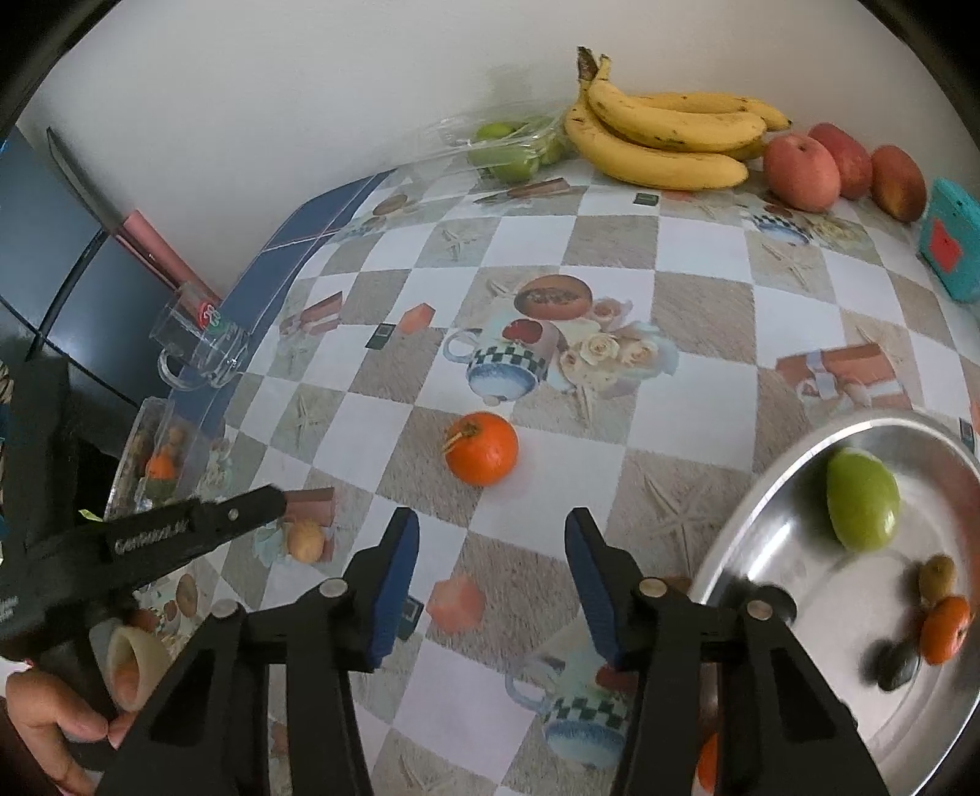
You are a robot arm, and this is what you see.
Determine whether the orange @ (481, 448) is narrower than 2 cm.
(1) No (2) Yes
1
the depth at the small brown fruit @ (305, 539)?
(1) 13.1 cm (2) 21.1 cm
2
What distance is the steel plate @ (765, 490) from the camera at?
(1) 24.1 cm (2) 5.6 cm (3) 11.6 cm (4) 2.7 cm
3
